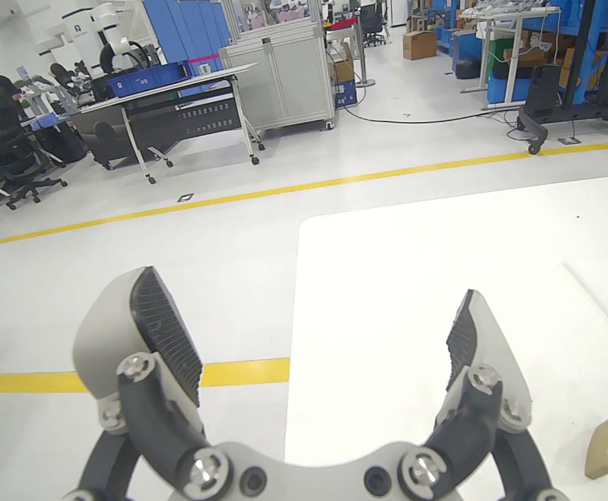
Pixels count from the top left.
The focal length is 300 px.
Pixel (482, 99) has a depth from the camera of 2.81 meters.
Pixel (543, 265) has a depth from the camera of 0.34 meters.
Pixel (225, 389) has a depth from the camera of 1.09 meters.
